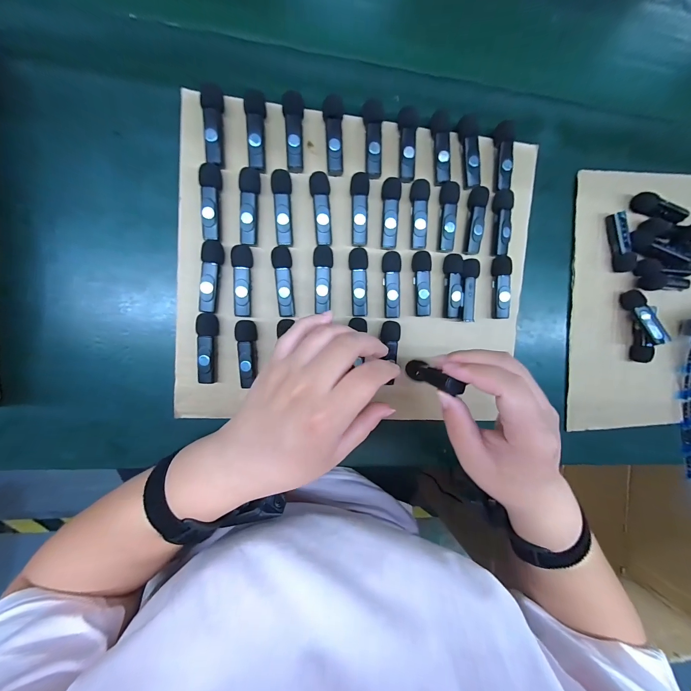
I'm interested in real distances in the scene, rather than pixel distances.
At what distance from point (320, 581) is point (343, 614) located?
0.024 meters

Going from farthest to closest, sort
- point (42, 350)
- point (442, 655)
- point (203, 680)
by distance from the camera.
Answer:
1. point (42, 350)
2. point (442, 655)
3. point (203, 680)

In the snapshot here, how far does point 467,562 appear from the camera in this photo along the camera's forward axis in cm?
23.8

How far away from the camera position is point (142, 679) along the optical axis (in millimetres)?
148

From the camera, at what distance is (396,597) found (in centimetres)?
20.6

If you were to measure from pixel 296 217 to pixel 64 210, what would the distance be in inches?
8.03

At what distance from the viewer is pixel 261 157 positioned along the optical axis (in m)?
0.265

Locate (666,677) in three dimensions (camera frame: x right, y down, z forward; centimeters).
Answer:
(24.9, 25.7, 22.8)

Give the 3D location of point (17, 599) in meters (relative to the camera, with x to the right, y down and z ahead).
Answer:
(-0.229, 0.177, 0.204)

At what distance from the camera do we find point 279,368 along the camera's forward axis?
20.3 centimetres

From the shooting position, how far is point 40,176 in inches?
10.10

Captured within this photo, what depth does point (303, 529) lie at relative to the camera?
0.819ft

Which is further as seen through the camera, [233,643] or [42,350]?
[42,350]

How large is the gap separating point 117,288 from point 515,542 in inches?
16.50

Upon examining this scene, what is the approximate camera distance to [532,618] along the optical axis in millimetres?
239

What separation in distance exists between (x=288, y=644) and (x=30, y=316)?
33.4cm

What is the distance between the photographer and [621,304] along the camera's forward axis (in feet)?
1.111

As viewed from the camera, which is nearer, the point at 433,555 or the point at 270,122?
the point at 433,555

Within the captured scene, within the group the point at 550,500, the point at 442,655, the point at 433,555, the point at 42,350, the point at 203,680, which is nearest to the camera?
the point at 203,680

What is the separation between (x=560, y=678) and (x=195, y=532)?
25.9 centimetres

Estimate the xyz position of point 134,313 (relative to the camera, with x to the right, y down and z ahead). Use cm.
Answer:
(-20.0, -3.0, 27.8)

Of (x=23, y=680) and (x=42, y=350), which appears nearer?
(x=23, y=680)

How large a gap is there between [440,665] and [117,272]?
387mm
